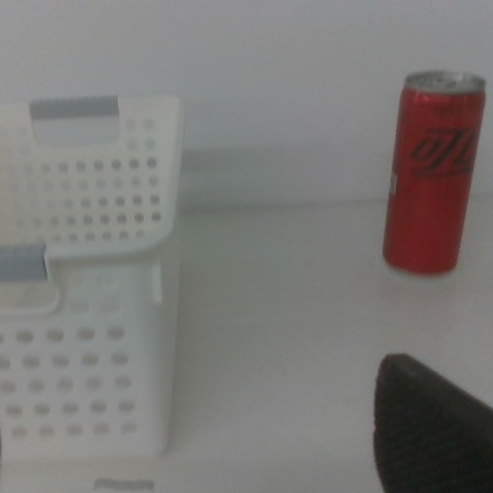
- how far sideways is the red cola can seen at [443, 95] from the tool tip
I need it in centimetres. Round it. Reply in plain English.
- The lateral offset of the red cola can seen at [443, 95] from the gripper fingertips is 18 cm to the right.
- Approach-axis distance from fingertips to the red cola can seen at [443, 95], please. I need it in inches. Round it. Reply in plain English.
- Along where the gripper points, the separation between its tips and the red cola can seen at [443, 95] is 13 in.
